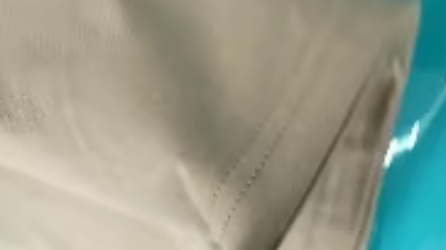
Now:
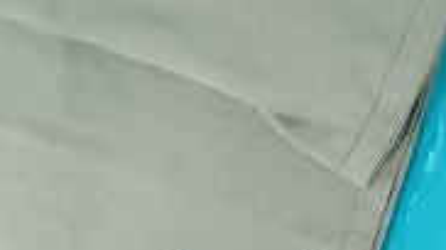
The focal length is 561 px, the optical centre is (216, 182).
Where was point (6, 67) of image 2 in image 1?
out of view
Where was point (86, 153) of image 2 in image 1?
out of view
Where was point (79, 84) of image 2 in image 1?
out of view
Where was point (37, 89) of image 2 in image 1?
out of view
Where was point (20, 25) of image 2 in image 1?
out of view
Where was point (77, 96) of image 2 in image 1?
out of view
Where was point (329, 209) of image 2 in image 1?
out of view
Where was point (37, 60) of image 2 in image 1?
out of view
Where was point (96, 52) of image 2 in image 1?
out of view
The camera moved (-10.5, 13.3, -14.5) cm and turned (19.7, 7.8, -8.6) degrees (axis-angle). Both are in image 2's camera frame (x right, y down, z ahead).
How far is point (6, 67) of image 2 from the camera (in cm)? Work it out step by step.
Match in image 1: out of view, so can't triangulate
Depth by eye ≈ 45.8 cm
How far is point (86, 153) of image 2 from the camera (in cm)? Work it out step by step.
Match in image 1: out of view, so can't triangulate
Depth by eye ≈ 45.2 cm
